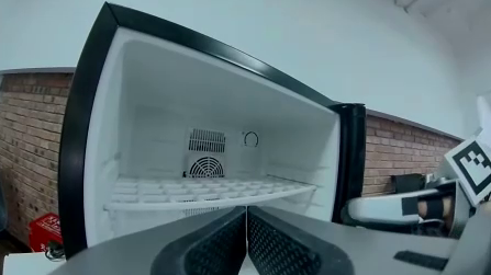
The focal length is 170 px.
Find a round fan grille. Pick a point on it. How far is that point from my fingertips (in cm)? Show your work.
Where the fingertips would meet: pixel (257, 203), depth ~ 11.0 cm
Round fan grille: pixel (204, 169), depth ~ 35.2 cm
Forward = object depth - fingertip depth = 35.2 - 11.0 = 24.2 cm
Right of the fingertips ~ -9.8 cm
Down from the fingertips ~ 3.8 cm
Straight-line distance = sqrt(forward**2 + right**2 + down**2) = sqrt(24.2**2 + (-9.8)**2 + 3.8**2) = 26.4 cm
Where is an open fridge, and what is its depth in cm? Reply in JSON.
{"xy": [214, 124], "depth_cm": 37.8}
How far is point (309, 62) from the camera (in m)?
0.839
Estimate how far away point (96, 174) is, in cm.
10.0
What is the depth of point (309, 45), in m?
0.852
